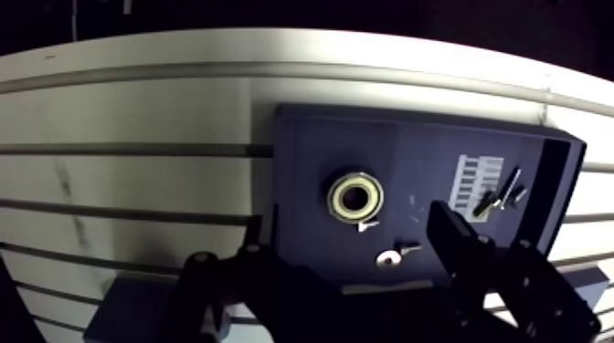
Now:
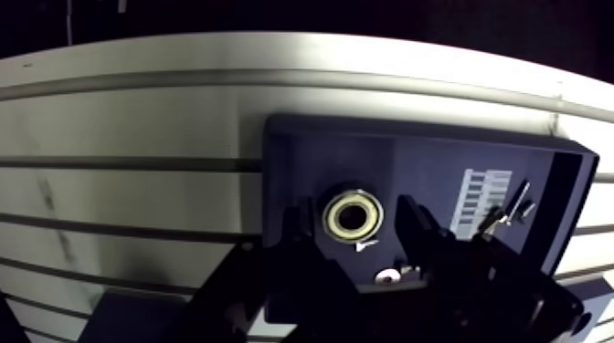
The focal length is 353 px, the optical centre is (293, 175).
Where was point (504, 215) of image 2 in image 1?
[498, 200]
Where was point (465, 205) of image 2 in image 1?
[460, 190]
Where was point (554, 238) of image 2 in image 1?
[545, 224]
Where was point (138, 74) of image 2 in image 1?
[156, 66]
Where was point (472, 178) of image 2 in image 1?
[466, 163]
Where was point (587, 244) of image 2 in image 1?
[577, 233]
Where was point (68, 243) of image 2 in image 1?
[84, 228]
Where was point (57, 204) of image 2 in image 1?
[73, 190]
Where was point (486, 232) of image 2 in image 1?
[480, 216]
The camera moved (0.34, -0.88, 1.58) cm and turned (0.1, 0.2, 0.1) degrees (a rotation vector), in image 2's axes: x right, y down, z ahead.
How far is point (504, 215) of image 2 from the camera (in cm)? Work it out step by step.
In image 1: (498, 200)
Lens distortion: too large to triangulate
Depth by eye: about 19.5 cm
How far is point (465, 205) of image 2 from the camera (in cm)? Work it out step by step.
In image 1: (460, 190)
Lens distortion: too large to triangulate
Depth by eye: about 19.9 cm
